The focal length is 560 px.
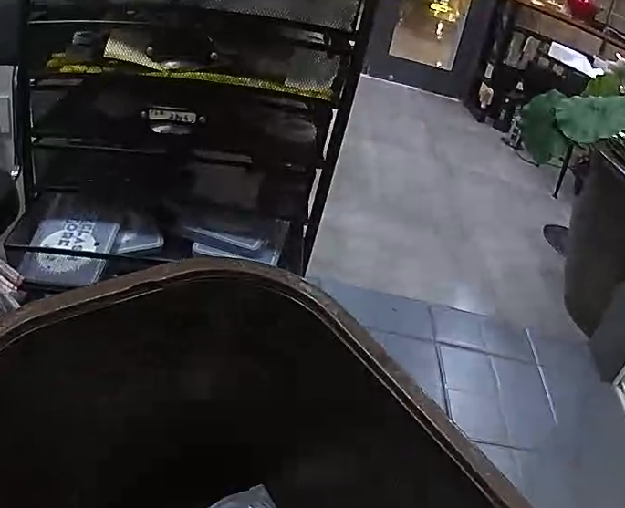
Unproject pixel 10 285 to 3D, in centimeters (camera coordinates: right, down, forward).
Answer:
(-20.4, 1.3, 34.4)

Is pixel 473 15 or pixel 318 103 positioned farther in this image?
pixel 473 15

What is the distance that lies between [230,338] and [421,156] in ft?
8.399

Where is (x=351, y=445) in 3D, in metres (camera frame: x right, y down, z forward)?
(0.022, 0.103, 0.292)

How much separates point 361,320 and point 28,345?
1.216m

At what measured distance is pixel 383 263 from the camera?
1.779 m

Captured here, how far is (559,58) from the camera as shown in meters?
3.039

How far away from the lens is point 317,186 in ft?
2.061

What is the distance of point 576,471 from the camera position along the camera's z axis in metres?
1.115

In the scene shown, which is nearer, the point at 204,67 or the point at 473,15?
the point at 204,67

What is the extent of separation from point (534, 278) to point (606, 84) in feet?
2.557

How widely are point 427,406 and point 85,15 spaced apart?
1.595 feet

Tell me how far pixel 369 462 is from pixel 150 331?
139mm

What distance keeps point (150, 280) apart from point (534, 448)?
1.131 meters

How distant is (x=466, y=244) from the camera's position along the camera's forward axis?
2031 millimetres

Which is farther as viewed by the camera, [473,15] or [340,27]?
[473,15]

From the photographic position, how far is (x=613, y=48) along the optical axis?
354.2 cm

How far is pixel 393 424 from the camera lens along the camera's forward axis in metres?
0.265

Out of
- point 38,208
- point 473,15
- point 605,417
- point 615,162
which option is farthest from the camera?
point 473,15

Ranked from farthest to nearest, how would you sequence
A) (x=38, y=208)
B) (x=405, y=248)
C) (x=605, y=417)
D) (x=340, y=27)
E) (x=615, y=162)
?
(x=405, y=248) > (x=615, y=162) > (x=605, y=417) > (x=38, y=208) > (x=340, y=27)

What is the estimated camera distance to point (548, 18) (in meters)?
3.535

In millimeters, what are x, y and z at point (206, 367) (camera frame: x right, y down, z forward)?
(-63, 66, 324)

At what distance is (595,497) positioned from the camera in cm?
105.7
